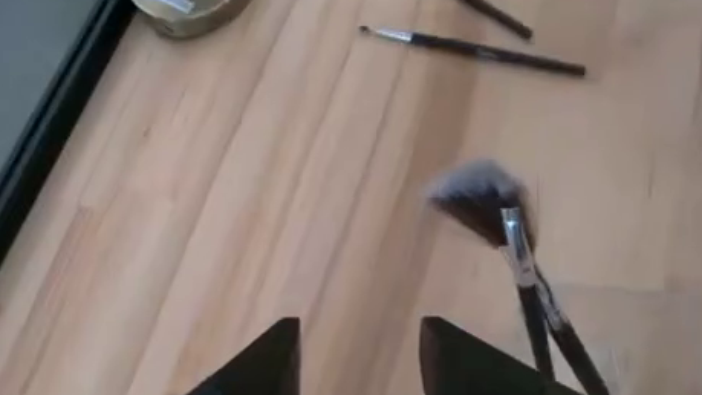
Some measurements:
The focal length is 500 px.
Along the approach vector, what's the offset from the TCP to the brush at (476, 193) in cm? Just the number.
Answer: 17.2
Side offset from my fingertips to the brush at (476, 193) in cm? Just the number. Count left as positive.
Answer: -7.6
